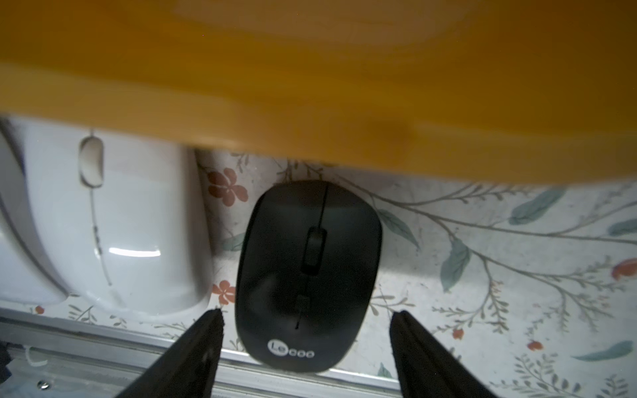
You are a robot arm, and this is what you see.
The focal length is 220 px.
Query: Sweeping the black mouse at pixel (310, 252) away from the white mouse at pixel (116, 198) means moving it which way in the image, left or right?
Result: Right.
Query: For a person standing opposite the camera and facing it, which side of the black mouse at pixel (310, 252) is the white mouse at pixel (116, 198) on from their point of view, right or left?
Result: Right.
